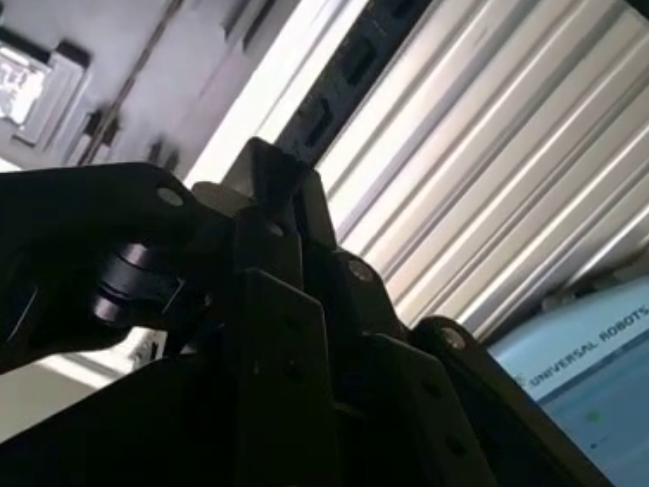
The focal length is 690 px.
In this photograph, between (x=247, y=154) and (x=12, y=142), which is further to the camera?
(x=12, y=142)

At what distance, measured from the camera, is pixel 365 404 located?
0.314 feet

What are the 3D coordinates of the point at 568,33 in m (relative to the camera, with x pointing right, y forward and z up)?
(0.122, 0.351, 0.106)

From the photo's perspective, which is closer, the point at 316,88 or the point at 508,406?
the point at 508,406

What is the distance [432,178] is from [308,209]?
25.7 centimetres

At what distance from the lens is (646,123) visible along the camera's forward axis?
0.383 m

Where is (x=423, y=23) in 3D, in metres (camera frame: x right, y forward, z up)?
(0.049, 0.340, 0.109)

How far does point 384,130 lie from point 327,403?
0.300m

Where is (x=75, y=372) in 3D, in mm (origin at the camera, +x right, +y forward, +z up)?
(-163, 435, -84)

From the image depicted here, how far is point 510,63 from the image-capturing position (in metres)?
0.356

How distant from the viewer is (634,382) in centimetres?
44.0

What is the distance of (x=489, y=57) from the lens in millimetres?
353

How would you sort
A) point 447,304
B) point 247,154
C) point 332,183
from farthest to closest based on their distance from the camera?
point 447,304, point 332,183, point 247,154

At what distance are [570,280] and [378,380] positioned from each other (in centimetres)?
36.7

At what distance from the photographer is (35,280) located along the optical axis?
89 mm

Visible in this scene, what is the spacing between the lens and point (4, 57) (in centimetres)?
30.6

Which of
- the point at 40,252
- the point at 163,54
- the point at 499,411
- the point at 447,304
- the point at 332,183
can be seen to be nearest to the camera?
the point at 40,252

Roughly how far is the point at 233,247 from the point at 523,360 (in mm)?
348

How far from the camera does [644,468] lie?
48.4 centimetres

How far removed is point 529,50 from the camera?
35.4cm

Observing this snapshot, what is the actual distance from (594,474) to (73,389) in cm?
40.5

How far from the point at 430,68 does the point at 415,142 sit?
4.1 centimetres
